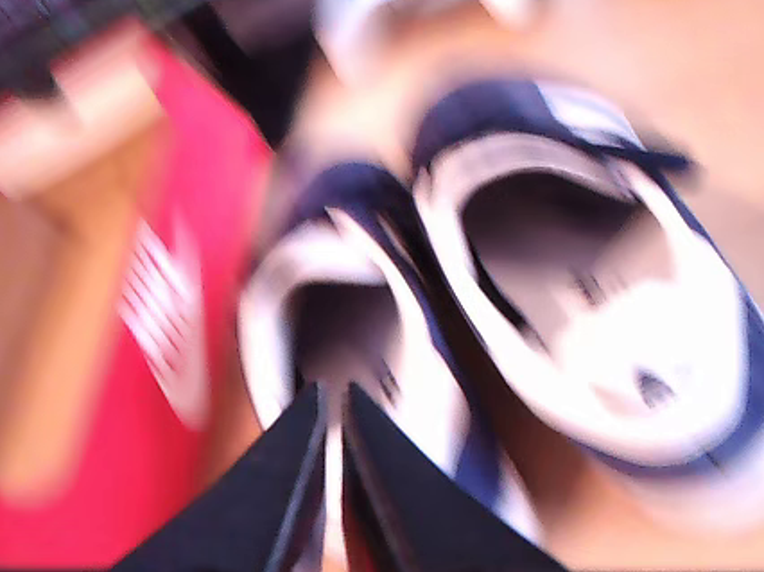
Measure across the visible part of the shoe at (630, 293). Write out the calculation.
Physical span ≈ 7.6 cm
Endpoints: (496, 363), (716, 250)
Span in pixels = √((716 − 496)² + (363 − 250)²) = 247 px
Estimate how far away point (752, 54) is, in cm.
37.1
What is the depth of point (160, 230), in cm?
45.5
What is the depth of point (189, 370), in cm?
43.8
